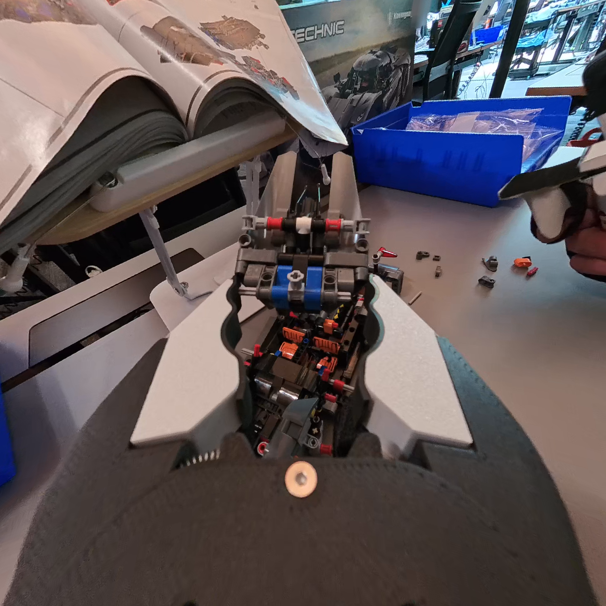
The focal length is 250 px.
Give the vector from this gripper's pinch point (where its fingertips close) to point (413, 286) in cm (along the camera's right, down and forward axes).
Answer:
(13.3, -0.4, 15.6)

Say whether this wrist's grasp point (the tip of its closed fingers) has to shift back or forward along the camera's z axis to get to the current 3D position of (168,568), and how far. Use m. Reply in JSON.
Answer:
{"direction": "back", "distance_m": 0.113}

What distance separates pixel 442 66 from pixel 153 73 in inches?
103.73

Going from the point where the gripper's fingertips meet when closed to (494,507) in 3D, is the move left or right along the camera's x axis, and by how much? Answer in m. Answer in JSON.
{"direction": "right", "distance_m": 0.037}

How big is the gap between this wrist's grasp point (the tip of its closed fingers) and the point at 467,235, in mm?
324

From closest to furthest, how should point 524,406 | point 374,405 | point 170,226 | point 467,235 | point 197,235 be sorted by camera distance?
point 374,405 → point 524,406 → point 467,235 → point 197,235 → point 170,226

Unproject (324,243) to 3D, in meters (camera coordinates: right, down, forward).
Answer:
(0.012, -0.033, 0.143)

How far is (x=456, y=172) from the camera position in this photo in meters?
0.402

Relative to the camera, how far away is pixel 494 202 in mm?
391

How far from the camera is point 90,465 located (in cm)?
5.5

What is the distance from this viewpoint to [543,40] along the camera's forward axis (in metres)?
3.671

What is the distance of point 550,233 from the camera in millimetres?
222

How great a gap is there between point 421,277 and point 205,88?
11.14 inches

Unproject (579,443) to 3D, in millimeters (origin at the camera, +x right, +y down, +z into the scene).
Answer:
(191, 97, 176)

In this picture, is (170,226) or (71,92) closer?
(71,92)

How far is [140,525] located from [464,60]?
3.882 meters

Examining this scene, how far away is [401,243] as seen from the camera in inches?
14.61

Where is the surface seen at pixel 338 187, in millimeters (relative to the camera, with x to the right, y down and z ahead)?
(22, -72, 158)

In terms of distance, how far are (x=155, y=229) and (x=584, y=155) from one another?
33.6 cm

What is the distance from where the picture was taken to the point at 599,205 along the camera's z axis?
0.701 feet

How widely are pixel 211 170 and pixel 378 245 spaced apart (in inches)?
9.66

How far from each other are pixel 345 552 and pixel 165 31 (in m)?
0.302

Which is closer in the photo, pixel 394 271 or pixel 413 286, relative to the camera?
pixel 394 271

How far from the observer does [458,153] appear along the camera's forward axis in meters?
0.382

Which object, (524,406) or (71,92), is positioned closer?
(71,92)

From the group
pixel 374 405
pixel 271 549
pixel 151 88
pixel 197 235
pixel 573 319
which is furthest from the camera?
pixel 197 235

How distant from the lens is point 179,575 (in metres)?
0.038
